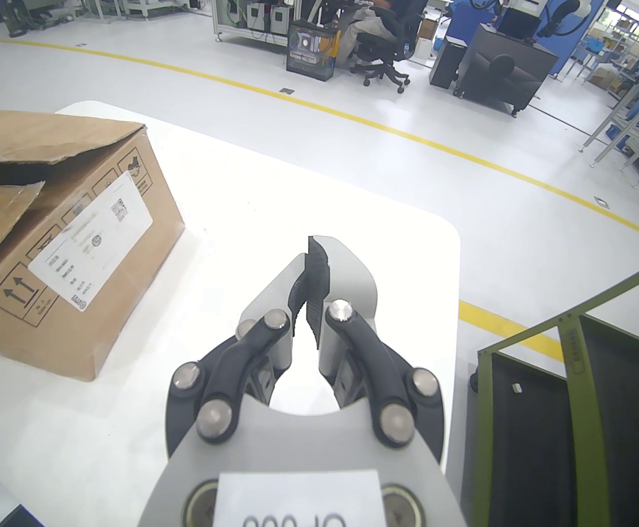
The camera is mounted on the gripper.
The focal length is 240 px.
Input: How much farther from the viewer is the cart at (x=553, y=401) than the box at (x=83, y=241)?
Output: ~56.9 cm
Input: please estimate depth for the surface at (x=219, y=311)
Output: ~31.0 cm
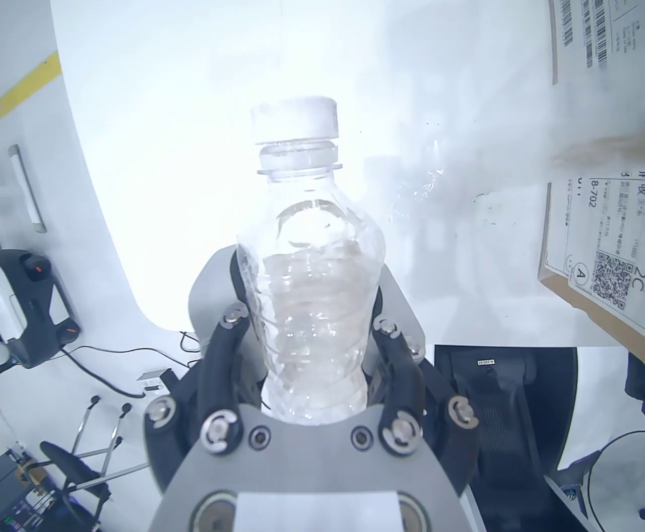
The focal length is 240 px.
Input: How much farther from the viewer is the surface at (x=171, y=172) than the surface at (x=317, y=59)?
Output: ~6.7 cm
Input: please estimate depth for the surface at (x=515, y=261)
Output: ~20.6 cm
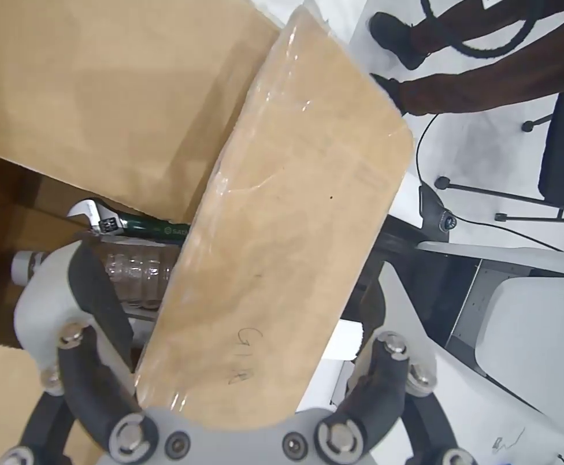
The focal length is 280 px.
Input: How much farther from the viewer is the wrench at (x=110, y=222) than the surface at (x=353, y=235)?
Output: ~6.0 cm
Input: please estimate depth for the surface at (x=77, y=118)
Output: ~12.5 cm
